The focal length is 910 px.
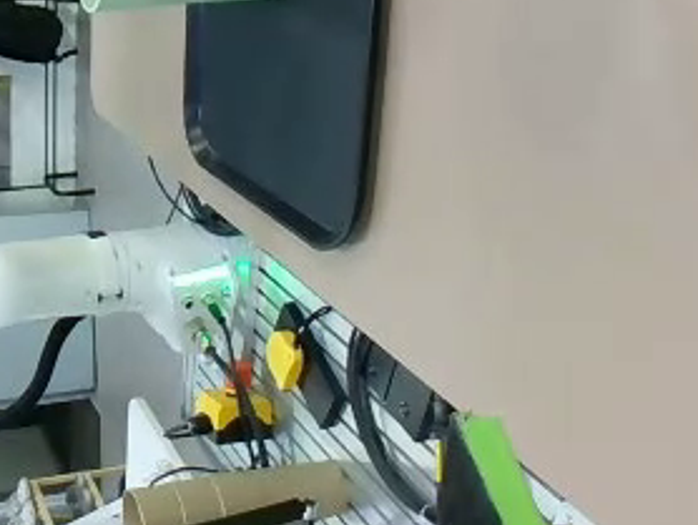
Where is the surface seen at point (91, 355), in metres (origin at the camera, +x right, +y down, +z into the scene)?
(-1.374, 0.516, 4.744)

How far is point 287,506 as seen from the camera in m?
0.947

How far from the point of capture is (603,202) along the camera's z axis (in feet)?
1.524

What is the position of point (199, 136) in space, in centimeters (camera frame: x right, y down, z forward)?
(-15.1, -12.7, 90.6)

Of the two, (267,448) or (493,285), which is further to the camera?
(267,448)

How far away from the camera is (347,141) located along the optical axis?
2.204ft

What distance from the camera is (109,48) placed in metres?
1.170

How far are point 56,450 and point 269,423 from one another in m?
4.410

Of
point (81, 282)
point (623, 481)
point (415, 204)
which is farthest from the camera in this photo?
point (81, 282)

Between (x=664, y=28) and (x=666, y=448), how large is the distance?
0.206 meters

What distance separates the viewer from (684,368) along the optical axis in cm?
42.9

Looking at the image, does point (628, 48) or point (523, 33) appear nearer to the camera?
point (628, 48)

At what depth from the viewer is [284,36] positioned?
73.2 centimetres

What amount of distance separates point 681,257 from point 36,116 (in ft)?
13.880

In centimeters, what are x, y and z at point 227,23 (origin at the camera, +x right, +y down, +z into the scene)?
(-11.1, -22.3, 82.4)

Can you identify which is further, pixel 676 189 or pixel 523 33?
pixel 523 33

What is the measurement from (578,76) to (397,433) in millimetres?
547

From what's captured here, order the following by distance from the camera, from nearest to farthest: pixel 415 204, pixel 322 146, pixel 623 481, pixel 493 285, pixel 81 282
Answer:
pixel 623 481, pixel 493 285, pixel 415 204, pixel 322 146, pixel 81 282

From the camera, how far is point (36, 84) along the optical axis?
4.167 meters

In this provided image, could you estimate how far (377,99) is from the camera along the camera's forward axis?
63.6cm

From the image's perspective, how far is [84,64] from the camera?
166.39 inches

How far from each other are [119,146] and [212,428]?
293.9 centimetres

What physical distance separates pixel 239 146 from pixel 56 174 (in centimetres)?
383.4
